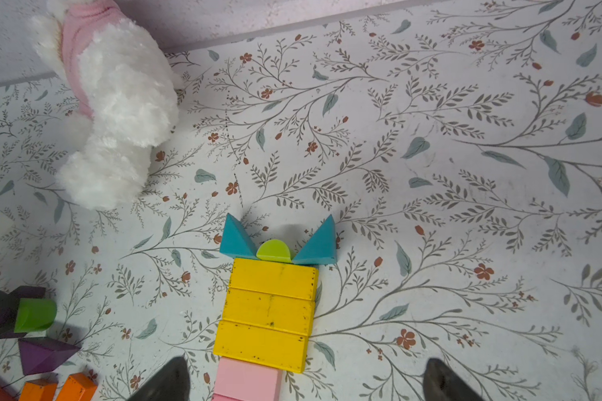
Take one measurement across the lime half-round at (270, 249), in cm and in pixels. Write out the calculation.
True size ~ 3.3 cm
Edges: (258, 248), (290, 252)
Size in the image = sqrt((290 - 258)**2 + (252 - 248)**2) = 32 px
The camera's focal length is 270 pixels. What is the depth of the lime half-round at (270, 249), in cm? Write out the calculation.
Depth = focal length * true size / size in the image = 270 * 3.3 / 32 = 27.8 cm
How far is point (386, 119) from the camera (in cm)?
31.3
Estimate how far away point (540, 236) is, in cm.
24.3
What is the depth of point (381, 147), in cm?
30.4
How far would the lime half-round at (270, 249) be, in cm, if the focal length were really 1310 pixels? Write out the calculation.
Depth = focal length * true size / size in the image = 1310 * 3.3 / 32 = 135.1 cm
